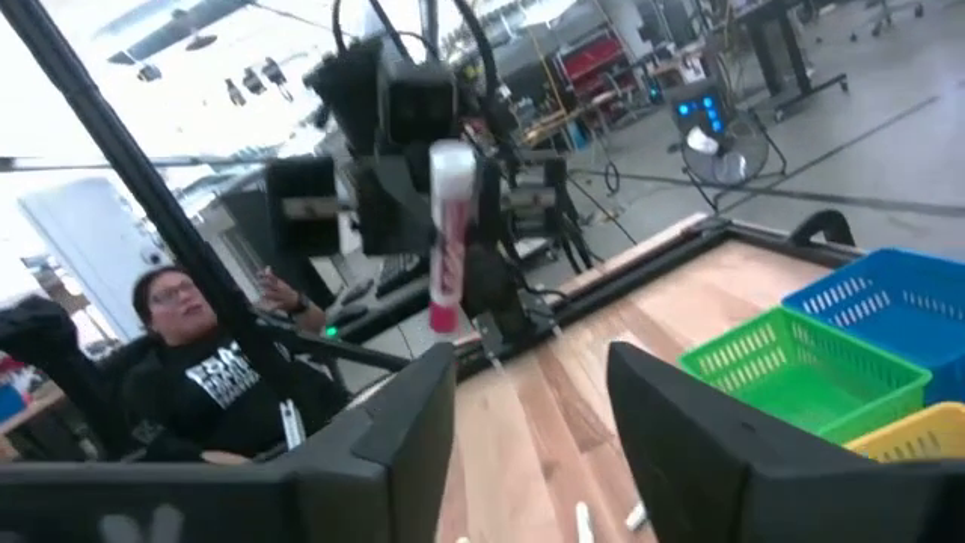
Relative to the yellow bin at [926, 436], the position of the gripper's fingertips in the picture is higher.
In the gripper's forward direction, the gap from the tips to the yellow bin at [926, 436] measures 6 inches.
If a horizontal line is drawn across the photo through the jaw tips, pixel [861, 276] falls above it.
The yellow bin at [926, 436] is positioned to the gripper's right.
